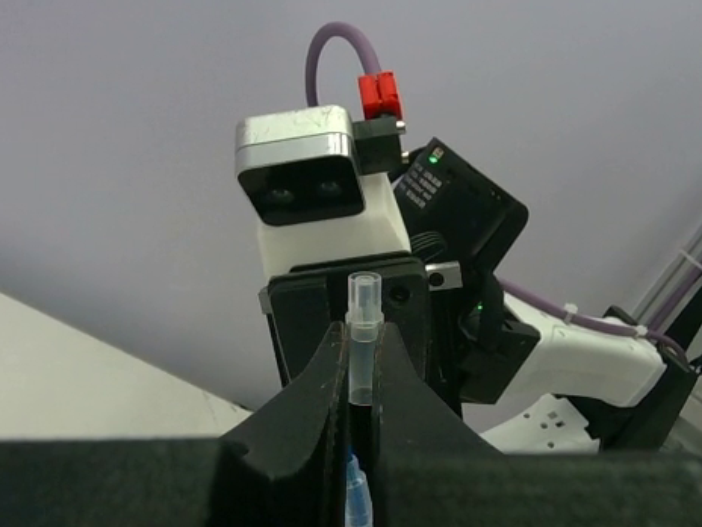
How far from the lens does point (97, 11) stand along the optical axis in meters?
0.650

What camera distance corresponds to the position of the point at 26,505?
0.033m

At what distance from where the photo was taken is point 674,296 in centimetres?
64.9

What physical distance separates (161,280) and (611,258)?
1.805 ft

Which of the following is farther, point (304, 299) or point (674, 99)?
point (674, 99)

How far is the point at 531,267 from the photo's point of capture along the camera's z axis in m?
0.700

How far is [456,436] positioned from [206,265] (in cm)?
68.0

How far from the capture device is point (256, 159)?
7.96 inches

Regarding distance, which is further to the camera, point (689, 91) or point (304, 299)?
point (689, 91)

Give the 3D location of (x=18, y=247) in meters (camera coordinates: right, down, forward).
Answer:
(-0.403, -0.019, 0.743)

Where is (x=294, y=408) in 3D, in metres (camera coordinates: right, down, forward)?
(-0.009, 0.023, 0.093)

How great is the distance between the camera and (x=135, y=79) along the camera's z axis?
2.196 ft

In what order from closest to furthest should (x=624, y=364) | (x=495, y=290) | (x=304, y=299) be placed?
(x=304, y=299), (x=495, y=290), (x=624, y=364)

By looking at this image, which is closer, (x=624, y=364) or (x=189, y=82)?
(x=624, y=364)

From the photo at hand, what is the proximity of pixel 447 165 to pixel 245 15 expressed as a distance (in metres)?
0.439

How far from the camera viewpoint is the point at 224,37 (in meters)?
0.647

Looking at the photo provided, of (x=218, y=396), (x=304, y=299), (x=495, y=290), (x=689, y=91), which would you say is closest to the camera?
(x=304, y=299)

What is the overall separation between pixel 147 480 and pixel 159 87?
69.9 cm

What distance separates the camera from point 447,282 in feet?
0.773

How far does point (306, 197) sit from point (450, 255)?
0.102 metres

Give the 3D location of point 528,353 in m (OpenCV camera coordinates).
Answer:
(0.105, 0.053, 0.341)

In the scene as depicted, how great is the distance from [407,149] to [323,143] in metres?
0.483

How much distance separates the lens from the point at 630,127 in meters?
0.638
